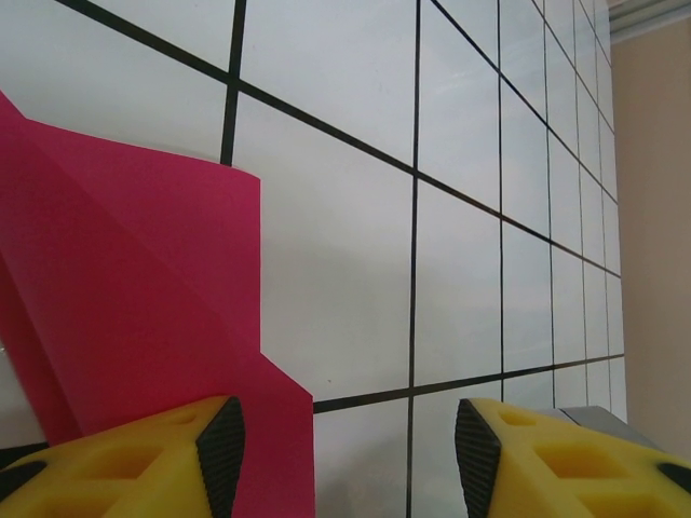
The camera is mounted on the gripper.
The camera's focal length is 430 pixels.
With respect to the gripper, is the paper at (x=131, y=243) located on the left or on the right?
Left.
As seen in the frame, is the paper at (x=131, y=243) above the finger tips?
Yes.
